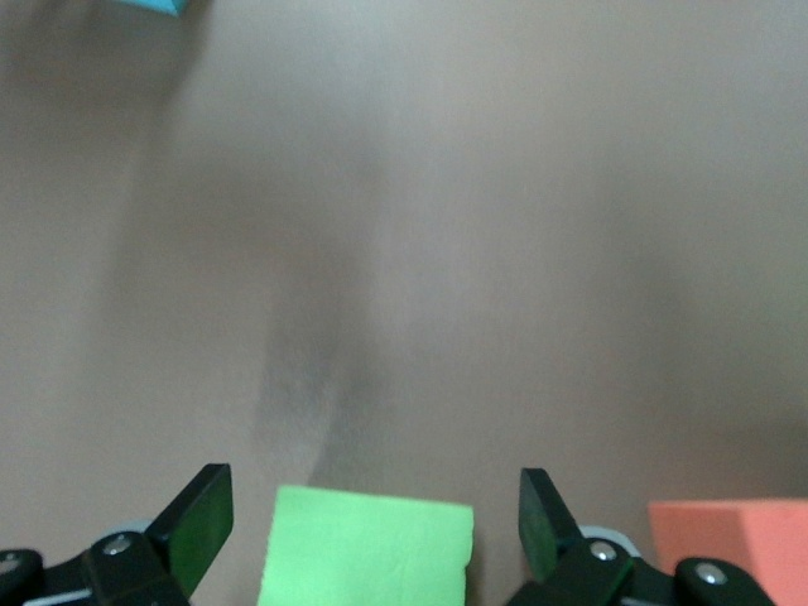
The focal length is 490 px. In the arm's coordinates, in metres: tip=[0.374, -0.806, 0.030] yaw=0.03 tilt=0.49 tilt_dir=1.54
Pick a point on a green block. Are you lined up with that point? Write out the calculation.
Green block: pixel (344, 548)
Where the gripper would land: (377, 493)
Gap right in the image ≈ -0.009 m
Gap up in the image ≈ -0.016 m
Image right, in the arm's axes = (cos(yaw), sin(yaw)) = (cos(0.03), sin(0.03)) = (1.000, 0.030)
Image up, in the arm's axes = (-sin(yaw), cos(yaw)) = (-0.030, 1.000)
Move = gap right × image right + gap up × image up = -0.009 × (1.000, 0.030) + (-0.016) × (-0.030, 1.000) = (-0.009, -0.016) m
Target = tip + move = (0.374, -0.806) + (-0.009, -0.016) = (0.365, -0.822) m
Length of the move = √((-0.009)² + (-0.016)²) = 0.018 m
Lined up (within 0.02 m)? 0.018 < 0.02, so yes
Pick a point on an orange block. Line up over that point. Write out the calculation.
Orange block: pixel (759, 535)
Where the gripper would land: (377, 493)
Gap right in the image ≈ 0.115 m
Gap up in the image ≈ -0.015 m
Image right, in the arm's axes = (cos(yaw), sin(yaw)) = (cos(0.03), sin(0.03)) = (1.000, 0.030)
Image up, in the arm's axes = (-sin(yaw), cos(yaw)) = (-0.030, 1.000)
Move = gap right × image right + gap up × image up = 0.115 × (1.000, 0.030) + (-0.015) × (-0.030, 1.000) = (0.115, -0.012) m
Target = tip + move = (0.374, -0.806) + (0.115, -0.012) = (0.489, -0.818) m
Length of the move = √(0.115² + (-0.012)²) = 0.116 m
Lined up before the move (within 0.02 m)? 0.116 ≥ 0.02, so no
